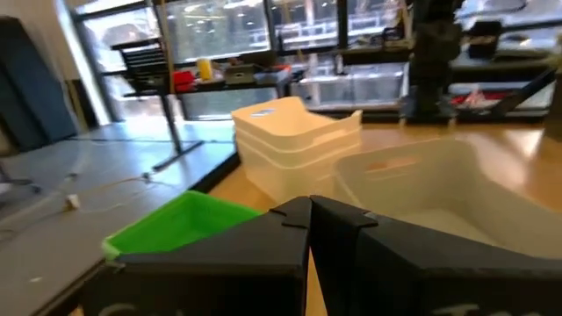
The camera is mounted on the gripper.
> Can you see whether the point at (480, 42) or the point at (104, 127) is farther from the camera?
point at (104, 127)
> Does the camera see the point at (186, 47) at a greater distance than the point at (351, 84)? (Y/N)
Y
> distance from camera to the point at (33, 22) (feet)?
13
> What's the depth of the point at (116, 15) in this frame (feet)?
13
